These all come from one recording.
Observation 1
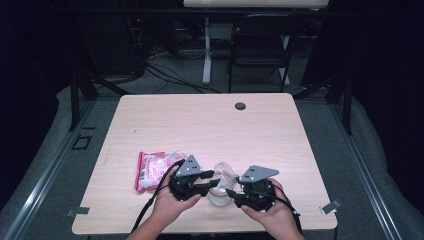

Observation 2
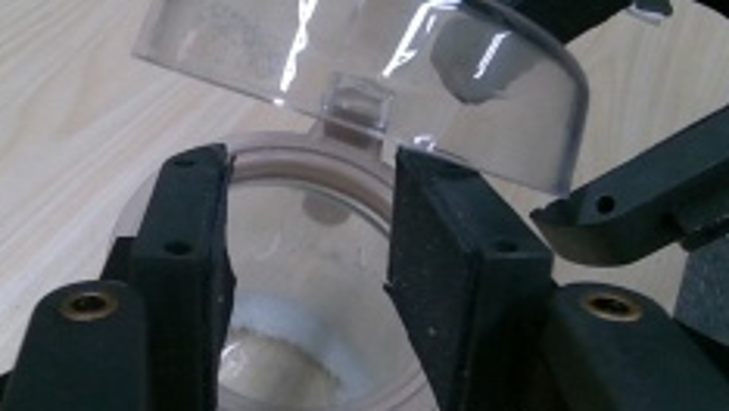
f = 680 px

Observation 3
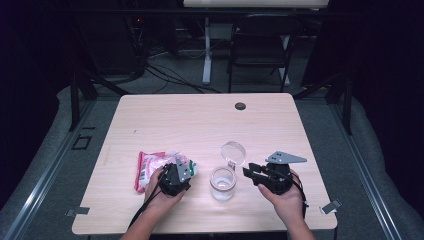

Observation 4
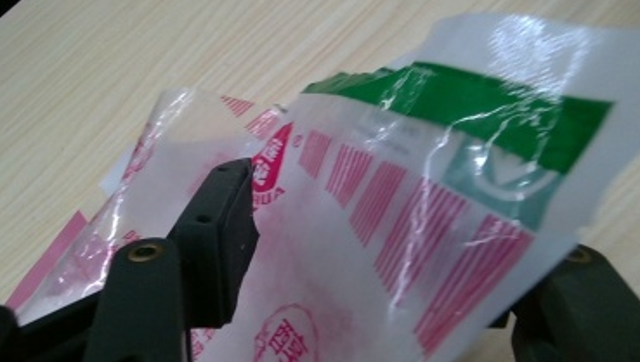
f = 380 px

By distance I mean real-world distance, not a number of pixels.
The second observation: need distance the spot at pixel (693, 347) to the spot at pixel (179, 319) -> 5.4 cm
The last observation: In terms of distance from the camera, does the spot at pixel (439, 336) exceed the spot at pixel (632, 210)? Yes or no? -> no
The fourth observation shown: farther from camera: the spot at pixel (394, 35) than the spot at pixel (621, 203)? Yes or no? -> yes
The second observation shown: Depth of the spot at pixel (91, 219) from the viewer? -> 24.6 cm
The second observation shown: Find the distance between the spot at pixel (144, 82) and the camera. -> 29.3 cm
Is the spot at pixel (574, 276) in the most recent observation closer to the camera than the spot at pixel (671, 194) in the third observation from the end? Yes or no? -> yes
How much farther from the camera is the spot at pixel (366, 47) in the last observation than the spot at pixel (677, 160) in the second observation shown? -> 4.7 cm
